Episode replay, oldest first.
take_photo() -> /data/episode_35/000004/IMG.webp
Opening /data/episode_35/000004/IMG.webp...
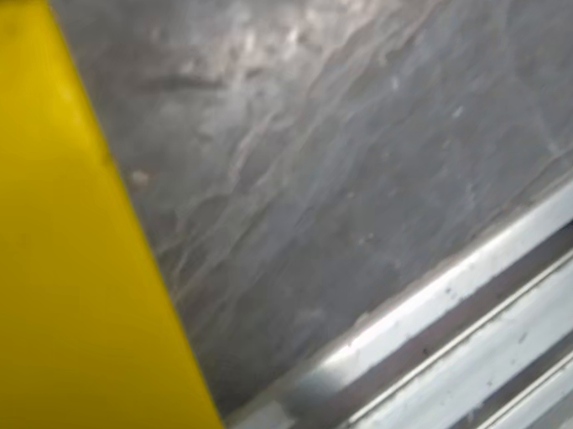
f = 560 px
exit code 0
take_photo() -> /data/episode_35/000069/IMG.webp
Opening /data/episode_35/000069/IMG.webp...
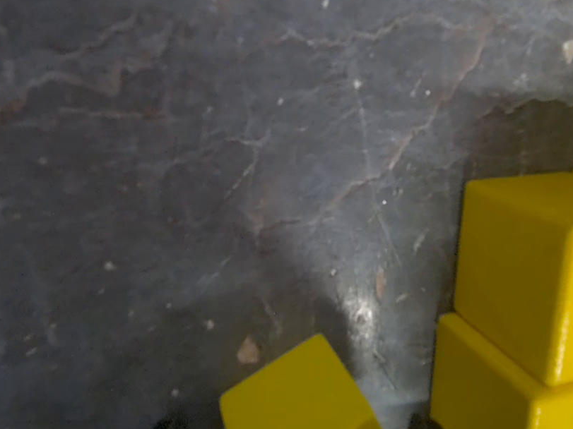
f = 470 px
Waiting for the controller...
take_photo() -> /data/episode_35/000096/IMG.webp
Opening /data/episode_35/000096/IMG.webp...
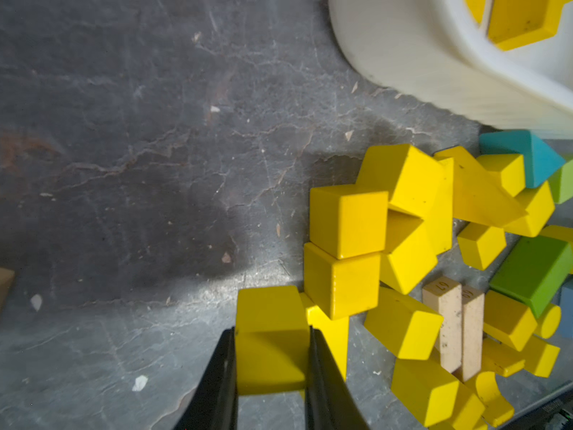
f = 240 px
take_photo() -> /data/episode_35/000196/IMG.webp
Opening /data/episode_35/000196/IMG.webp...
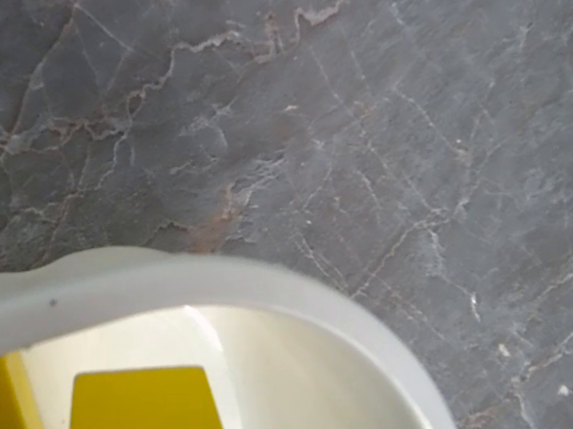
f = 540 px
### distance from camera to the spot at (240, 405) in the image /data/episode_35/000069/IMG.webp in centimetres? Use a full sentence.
From where the picture was taken, the spot at (240, 405) in the image /data/episode_35/000069/IMG.webp is about 9.5 centimetres away.

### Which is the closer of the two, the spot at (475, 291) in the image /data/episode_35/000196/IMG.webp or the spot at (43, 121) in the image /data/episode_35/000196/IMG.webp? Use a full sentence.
The spot at (475, 291) in the image /data/episode_35/000196/IMG.webp and the spot at (43, 121) in the image /data/episode_35/000196/IMG.webp differ in depth, and the closer of them is the spot at (43, 121) in the image /data/episode_35/000196/IMG.webp.

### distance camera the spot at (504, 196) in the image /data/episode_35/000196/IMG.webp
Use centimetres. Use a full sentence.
Relative to the camera, the spot at (504, 196) in the image /data/episode_35/000196/IMG.webp sits at a depth of 18.4 centimetres.

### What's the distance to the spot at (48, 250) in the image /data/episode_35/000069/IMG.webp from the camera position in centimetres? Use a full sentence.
The depth of the spot at (48, 250) in the image /data/episode_35/000069/IMG.webp is 8.1 centimetres.

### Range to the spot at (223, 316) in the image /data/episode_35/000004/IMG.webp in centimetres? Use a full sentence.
Seen from the camera, the spot at (223, 316) in the image /data/episode_35/000004/IMG.webp lies at a depth of 8.1 centimetres.

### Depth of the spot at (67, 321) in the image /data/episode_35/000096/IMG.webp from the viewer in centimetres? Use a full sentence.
The distance between the lens and the spot at (67, 321) in the image /data/episode_35/000096/IMG.webp is 9.8 centimetres.

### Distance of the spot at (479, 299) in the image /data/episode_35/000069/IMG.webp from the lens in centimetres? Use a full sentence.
Along the camera's viewing axis, the spot at (479, 299) in the image /data/episode_35/000069/IMG.webp is 10.3 centimetres out.

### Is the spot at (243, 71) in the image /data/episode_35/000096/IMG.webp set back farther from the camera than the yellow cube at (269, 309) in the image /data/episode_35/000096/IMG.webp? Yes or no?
yes

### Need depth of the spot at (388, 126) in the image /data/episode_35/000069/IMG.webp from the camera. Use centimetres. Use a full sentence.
The spot at (388, 126) in the image /data/episode_35/000069/IMG.webp is at a depth of 9.5 centimetres.

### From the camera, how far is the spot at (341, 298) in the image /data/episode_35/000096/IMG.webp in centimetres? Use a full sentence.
The camera is separated from the spot at (341, 298) in the image /data/episode_35/000096/IMG.webp by 12.4 centimetres.

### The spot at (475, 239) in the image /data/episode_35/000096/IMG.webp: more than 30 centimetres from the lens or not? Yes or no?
no

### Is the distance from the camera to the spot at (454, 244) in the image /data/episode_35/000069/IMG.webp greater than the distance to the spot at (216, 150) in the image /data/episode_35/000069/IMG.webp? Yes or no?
yes

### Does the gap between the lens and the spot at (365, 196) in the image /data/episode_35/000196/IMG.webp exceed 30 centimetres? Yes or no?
no

